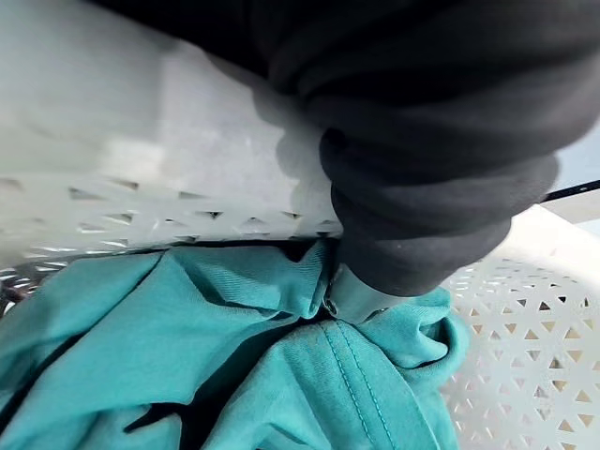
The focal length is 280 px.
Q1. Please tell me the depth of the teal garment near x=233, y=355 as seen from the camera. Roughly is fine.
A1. About 10 cm

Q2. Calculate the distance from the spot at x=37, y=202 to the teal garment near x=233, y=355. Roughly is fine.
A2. About 7 cm

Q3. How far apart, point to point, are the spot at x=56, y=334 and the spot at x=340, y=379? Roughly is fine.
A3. About 9 cm

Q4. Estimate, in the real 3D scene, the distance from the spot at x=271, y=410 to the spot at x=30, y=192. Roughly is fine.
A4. About 9 cm

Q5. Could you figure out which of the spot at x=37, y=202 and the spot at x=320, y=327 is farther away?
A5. The spot at x=320, y=327

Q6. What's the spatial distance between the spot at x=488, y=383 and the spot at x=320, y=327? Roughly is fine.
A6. About 12 cm

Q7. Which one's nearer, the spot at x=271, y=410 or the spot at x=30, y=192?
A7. The spot at x=30, y=192

